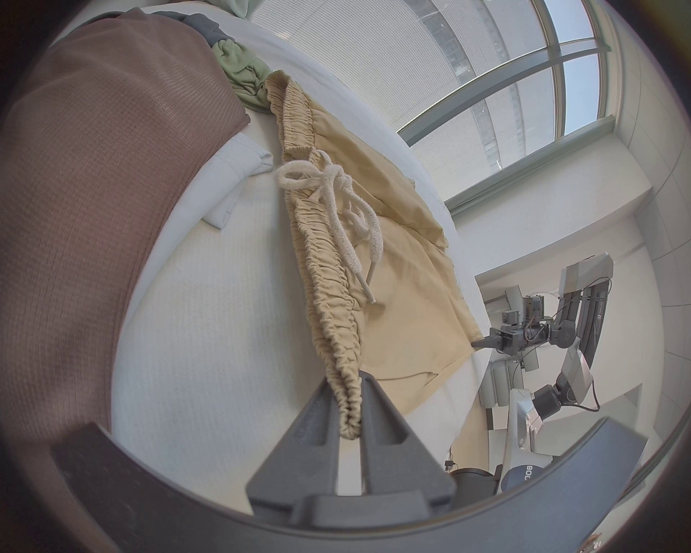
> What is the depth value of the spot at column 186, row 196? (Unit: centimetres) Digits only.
7.3
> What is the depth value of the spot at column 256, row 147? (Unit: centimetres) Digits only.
12.3
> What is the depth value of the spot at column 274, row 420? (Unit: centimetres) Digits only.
7.8
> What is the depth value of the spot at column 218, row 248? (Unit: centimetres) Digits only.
9.2
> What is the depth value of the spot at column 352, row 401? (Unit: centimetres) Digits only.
6.2
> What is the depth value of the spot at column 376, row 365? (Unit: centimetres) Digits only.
14.0
